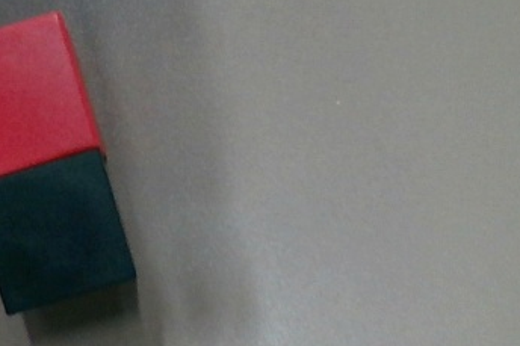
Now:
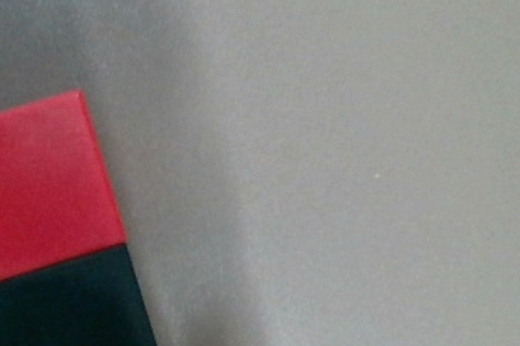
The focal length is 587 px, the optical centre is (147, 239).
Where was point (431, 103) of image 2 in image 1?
[393, 36]
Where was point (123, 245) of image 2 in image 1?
[97, 150]
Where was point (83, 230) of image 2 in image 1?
[62, 135]
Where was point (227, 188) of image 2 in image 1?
[201, 113]
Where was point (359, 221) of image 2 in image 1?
[322, 145]
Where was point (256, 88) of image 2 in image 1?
[228, 21]
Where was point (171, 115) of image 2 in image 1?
[150, 45]
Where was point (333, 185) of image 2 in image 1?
[299, 111]
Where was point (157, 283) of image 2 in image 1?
[136, 199]
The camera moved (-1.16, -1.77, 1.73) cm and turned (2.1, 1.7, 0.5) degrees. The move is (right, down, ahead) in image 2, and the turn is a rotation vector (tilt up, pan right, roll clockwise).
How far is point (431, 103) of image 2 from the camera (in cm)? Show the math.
Match in image 1: (393, 36)
Lens distortion: small
Corrected for the turn = (393, 36) rotated by (-2.1, -1.7, -0.5) degrees = (368, 60)
Disparity in x = 368 - 431 = -63 px
Pixels from centre = 368 - 147 = 221 px
Depth = (focal length * move right - pixels from centre * move ahead) / disparity = (587 * (-1.16) - 221 * 1.73) / (-63) = (-680.92 - 382.33) / (-63) = -1063.25 / (-63) = 16.9 cm
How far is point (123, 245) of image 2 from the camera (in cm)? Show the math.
Match in image 1: (97, 150)
Lens distortion: small
Corrected for the turn = (97, 150) rotated by (-2.1, -1.7, -0.5) degrees = (79, 172)
Disparity in y = 172 - 245 = -73 px
Pixels from centre = 172 - 239 = -67 px
Depth = (focal length * move down - pixels from centre * move ahead) / disparity = (587 * (-1.77) - (-67) * 1.73) / (-73) = (-1038.99 - (-115.91)) / (-73) = -923.08 / (-73) = 12.6 cm
